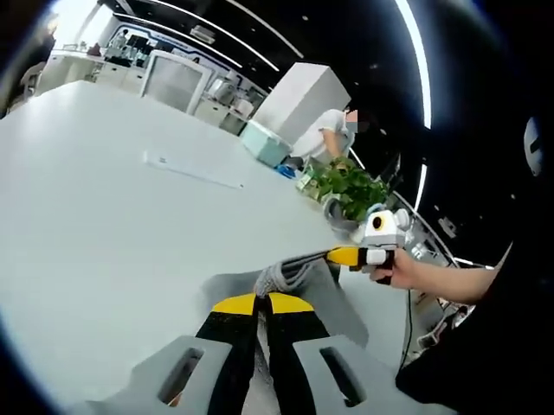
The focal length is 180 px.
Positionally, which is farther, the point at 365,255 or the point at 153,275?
the point at 365,255

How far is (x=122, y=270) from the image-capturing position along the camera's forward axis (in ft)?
0.402

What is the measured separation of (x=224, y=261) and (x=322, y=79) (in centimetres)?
370.0

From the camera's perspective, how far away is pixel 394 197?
574.1 cm

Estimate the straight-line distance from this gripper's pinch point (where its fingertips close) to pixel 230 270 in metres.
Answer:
0.106

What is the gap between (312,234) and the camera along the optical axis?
1.611 feet

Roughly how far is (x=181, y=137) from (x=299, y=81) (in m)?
3.587

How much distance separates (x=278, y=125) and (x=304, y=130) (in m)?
0.593

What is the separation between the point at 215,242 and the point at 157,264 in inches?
3.68

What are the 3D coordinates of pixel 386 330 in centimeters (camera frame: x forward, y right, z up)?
(30.5, 29.1, -29.7)

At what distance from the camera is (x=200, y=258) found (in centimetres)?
20.1

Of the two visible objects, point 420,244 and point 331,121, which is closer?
point 331,121

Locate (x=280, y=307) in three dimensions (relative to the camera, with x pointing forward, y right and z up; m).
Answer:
(0.084, 0.006, -0.050)

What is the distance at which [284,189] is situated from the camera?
672 millimetres

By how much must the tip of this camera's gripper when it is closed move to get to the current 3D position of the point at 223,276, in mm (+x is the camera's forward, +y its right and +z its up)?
(73, -49, -26)

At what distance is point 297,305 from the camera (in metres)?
0.085

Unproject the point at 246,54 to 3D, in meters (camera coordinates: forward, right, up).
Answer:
(3.981, -0.654, 4.628)

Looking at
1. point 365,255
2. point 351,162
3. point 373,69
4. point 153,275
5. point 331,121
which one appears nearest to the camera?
point 153,275

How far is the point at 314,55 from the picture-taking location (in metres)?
2.607

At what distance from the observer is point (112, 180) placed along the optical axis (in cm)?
18.4

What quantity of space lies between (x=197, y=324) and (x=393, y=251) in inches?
11.57

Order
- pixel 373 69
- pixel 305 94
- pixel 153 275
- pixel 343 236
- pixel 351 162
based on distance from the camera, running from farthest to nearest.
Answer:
pixel 305 94 → pixel 373 69 → pixel 351 162 → pixel 343 236 → pixel 153 275

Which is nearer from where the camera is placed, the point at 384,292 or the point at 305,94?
the point at 384,292

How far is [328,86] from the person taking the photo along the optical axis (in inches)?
112.33

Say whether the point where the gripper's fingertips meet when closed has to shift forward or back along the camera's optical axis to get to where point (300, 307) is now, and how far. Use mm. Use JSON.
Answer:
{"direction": "back", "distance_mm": 41}

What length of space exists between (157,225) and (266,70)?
597.0 centimetres

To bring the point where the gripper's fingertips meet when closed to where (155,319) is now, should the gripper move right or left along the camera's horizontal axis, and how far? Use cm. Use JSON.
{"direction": "left", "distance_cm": 9.2}
